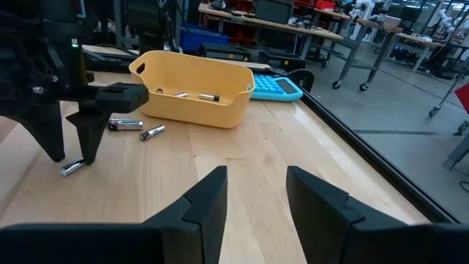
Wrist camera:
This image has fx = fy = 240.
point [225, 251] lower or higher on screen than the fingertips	lower
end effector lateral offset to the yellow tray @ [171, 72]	left: 14.4cm
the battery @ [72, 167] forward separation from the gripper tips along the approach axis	14.9cm
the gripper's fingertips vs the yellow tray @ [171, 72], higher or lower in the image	lower
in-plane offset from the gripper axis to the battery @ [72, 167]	left: 20.5cm, then down: 8.1cm
